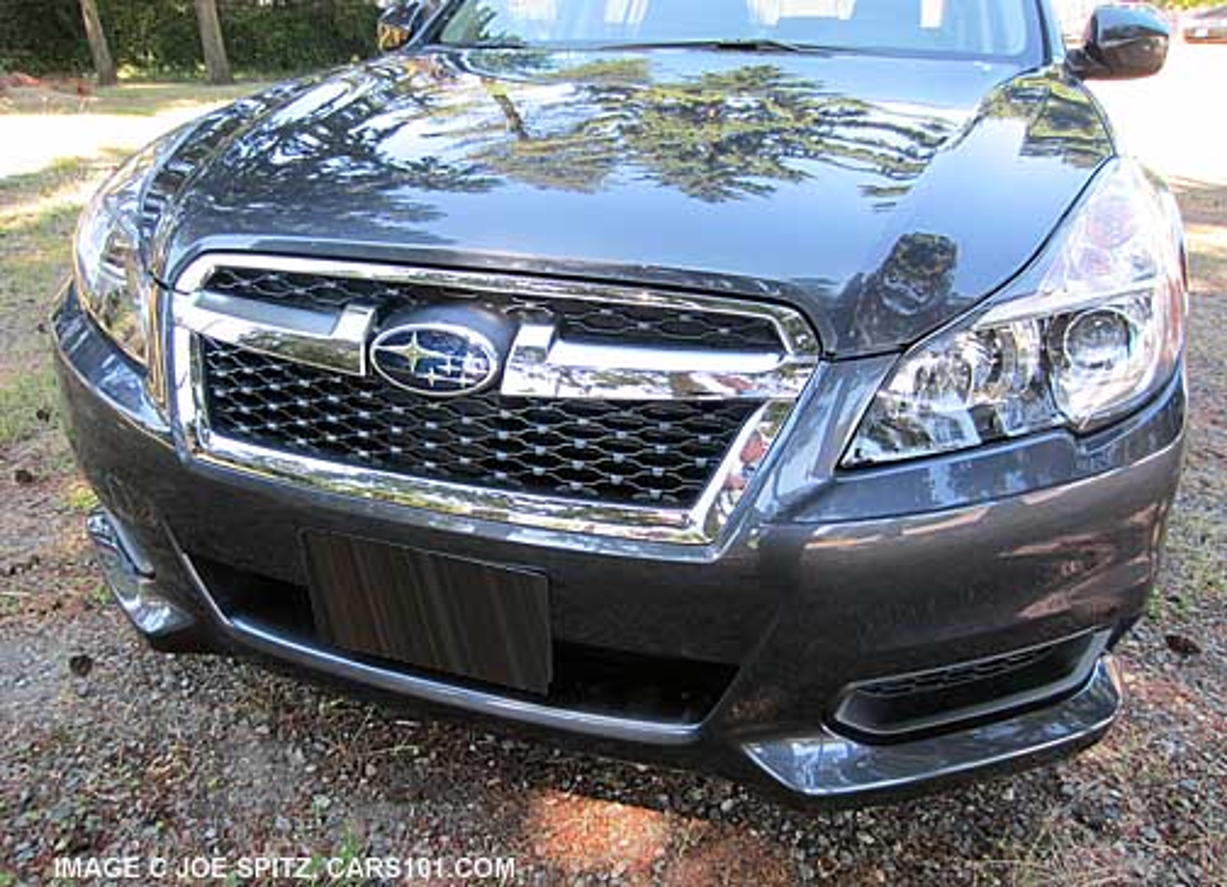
- What's larger, the car hood at <658, 176> or the grille mesh at <563, 308>?
- The car hood.
- Before I go further, how long is the chrome front grille at <517, 439>?
- 0.82 m.
- Figure out the length of the chrome grille bar at <522, 381>.
- 0.82 m.
- ok so the chrome front grille at <517, 439> and the fog light housing at <132, 581>, which one is further away from the camera in this shot
- The fog light housing.
- What depth does the camera see the grille mesh at <563, 308> at?
- 2.09 m.
- How far away from the viewer does the car hood at <658, 176> sit?
- 2.27 m.
